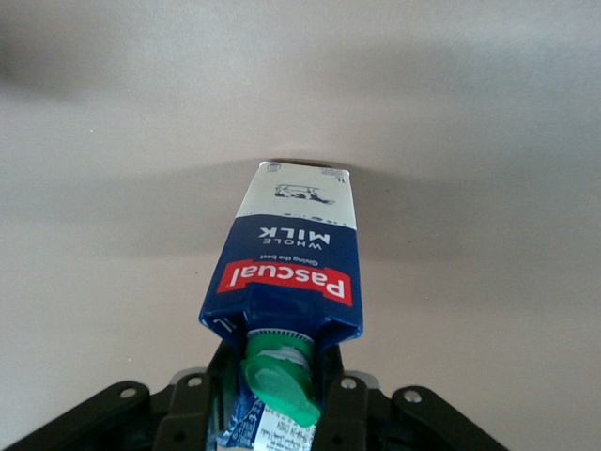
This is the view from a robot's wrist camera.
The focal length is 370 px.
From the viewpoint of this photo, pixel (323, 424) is 94 mm away.
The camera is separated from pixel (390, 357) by 417 mm.
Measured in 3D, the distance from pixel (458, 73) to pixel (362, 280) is 205 mm.
